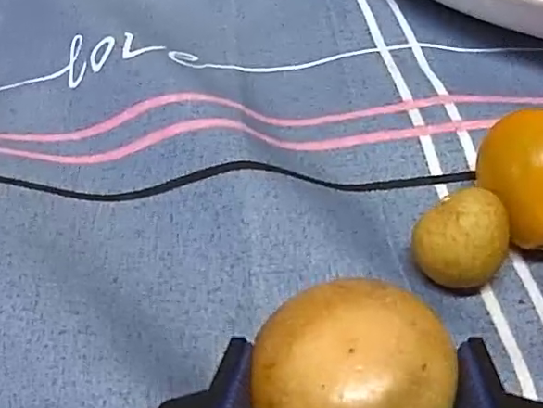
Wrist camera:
Q1. Which side of the image is free of the yellow-green fruit @ (459, 242), left or right?
A1. Left

Q2. If you ran np.fliplr on the photo, which side would the yellow-green fruit @ (459, 242) appear on, left or right?
A2. Left

